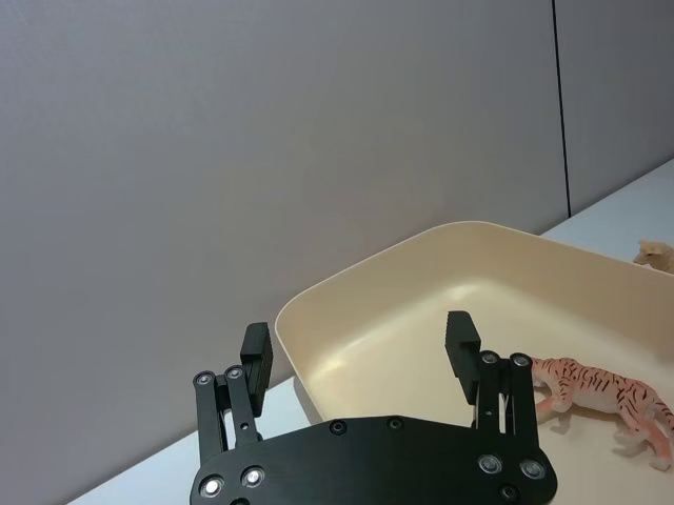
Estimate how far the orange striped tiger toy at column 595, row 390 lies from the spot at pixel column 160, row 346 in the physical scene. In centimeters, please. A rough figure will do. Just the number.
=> 33
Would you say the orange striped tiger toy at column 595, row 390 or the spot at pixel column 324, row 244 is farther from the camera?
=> spot at pixel column 324, row 244
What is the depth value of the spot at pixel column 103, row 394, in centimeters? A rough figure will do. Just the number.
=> 34
